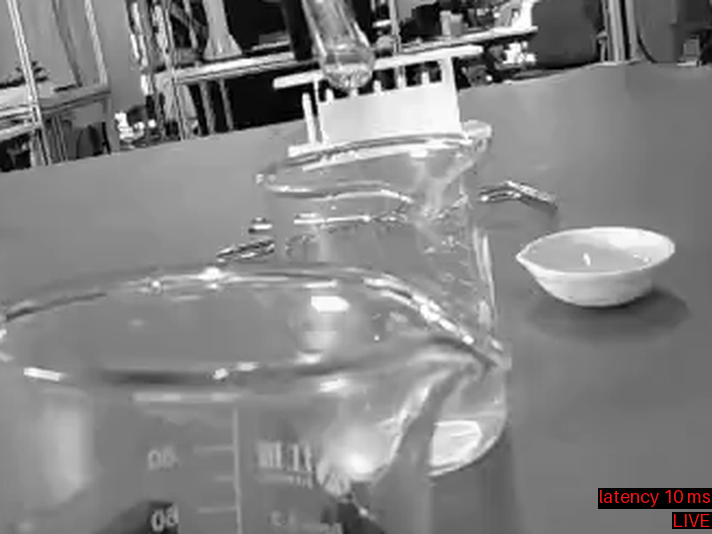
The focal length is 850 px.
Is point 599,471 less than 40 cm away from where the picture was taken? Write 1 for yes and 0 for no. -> 1
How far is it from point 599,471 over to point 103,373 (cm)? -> 19.0 cm.
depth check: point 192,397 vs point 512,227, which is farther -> Point 512,227.
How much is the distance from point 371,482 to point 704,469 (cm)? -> 17.4 cm.
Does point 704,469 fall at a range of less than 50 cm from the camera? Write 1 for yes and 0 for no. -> 1
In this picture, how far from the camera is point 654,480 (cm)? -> 25.7 cm.
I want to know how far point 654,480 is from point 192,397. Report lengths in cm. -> 18.6 cm.
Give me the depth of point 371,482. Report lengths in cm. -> 12.0 cm.
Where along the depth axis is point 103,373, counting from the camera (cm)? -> 11.7 cm.
